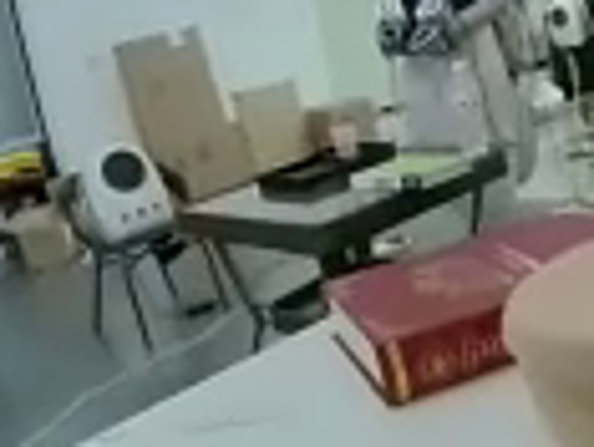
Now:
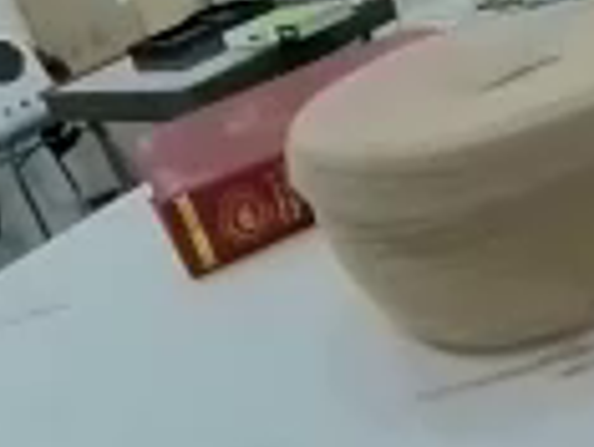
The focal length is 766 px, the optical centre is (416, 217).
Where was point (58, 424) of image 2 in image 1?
out of view
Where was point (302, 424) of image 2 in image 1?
out of view
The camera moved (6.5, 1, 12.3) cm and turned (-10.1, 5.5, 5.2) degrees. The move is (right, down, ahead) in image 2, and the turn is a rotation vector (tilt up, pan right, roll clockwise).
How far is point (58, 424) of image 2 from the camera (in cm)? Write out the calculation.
In image 1: out of view, so can't triangulate
Estimated depth ~ 34.1 cm
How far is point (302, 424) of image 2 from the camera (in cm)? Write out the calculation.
In image 1: out of view, so can't triangulate
Estimated depth ~ 30.0 cm
